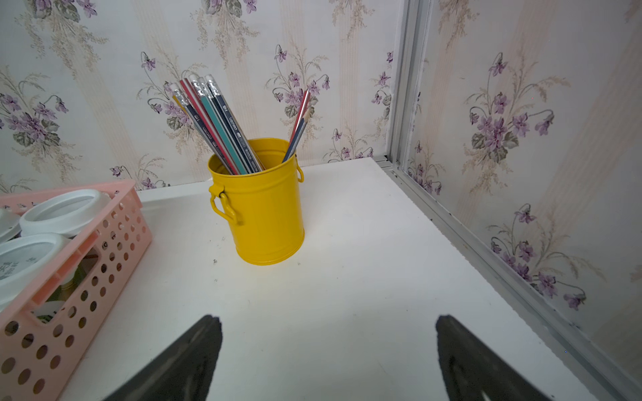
Wrist-cam up/down from the gripper axis toward the basket at (x=57, y=350): Down
side offset from the gripper to the basket at (x=57, y=350): 0.205 meters to the left
the basket at (x=57, y=350) distance along gripper axis: 0.042 meters
